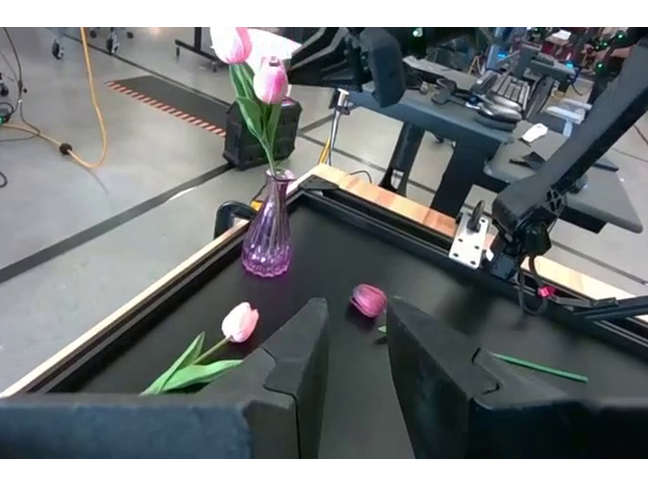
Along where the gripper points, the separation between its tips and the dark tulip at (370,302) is 35.3 cm.
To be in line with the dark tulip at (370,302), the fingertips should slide 4.8 cm right.
